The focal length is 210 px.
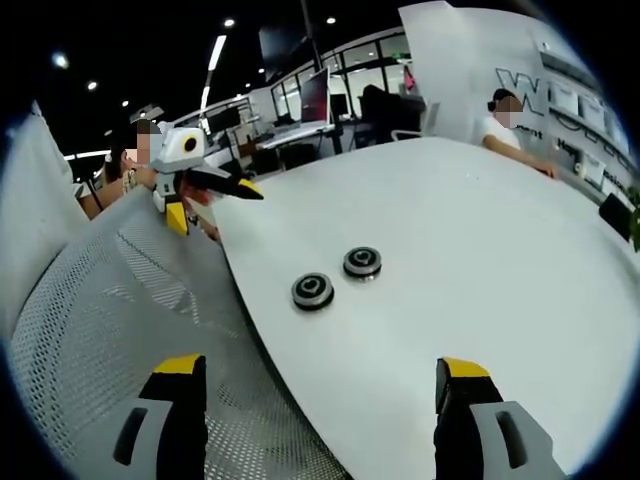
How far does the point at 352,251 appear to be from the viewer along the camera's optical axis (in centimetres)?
24.0

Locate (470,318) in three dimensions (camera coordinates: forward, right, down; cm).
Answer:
(16.3, 14.4, 6.3)

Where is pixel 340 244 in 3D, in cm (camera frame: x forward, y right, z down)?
(28.6, 2.4, -1.3)

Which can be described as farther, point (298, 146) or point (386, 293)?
point (298, 146)

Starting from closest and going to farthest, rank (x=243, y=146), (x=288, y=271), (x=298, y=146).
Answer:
(x=288, y=271), (x=298, y=146), (x=243, y=146)

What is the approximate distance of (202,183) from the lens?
28.1cm

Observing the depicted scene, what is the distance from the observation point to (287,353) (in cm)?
17.5

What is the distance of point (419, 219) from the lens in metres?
0.303

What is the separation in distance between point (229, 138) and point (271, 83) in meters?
2.550

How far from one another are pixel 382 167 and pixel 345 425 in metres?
0.557

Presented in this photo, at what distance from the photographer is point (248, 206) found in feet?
1.504

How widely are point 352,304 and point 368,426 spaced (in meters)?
0.120

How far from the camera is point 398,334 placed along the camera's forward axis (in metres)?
0.172

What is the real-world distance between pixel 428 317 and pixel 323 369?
0.353 feet

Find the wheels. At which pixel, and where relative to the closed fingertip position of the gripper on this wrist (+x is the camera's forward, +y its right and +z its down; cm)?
(312,290), offset (7.8, -1.4, -2.6)

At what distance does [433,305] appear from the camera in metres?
0.186

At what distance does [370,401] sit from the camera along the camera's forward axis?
13.0cm

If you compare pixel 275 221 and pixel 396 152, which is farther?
pixel 396 152
